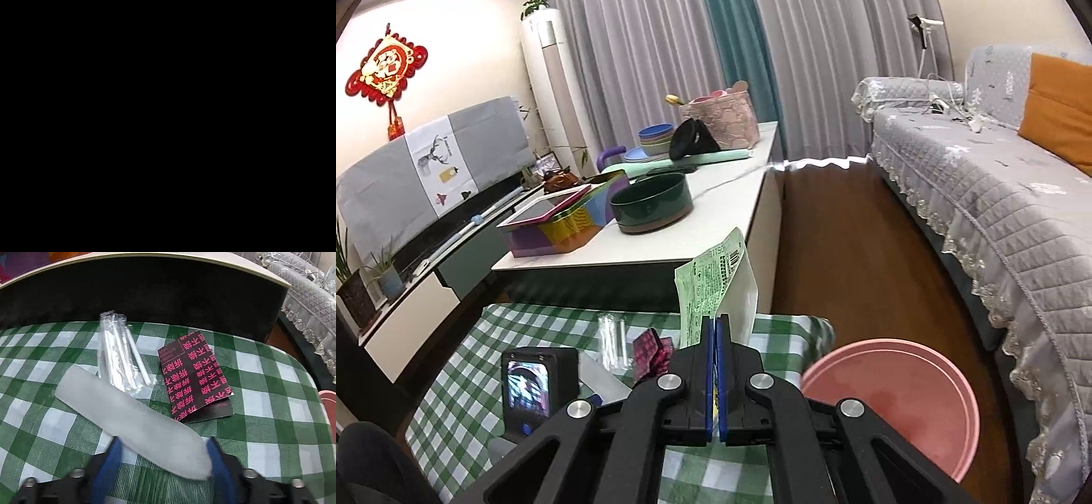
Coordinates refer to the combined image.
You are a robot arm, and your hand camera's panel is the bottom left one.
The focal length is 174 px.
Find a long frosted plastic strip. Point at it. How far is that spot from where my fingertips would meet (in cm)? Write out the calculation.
Where the fingertips would meet: at (164, 441), depth ≈ 13.1 cm
Long frosted plastic strip: at (125, 414), depth ≈ 13.0 cm
Ahead = object depth − fingertip depth = 13.0 − 13.1 = -0.1 cm
Right of the fingertips ≈ -3.0 cm
Down from the fingertips ≈ -2.0 cm
Distance = √(ahead² + right² + down²) = √((-0.1)² + (-3.0)² + (-2.0)²) = 3.6 cm
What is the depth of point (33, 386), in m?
0.150
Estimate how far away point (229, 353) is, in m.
0.191
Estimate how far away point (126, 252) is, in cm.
15.3
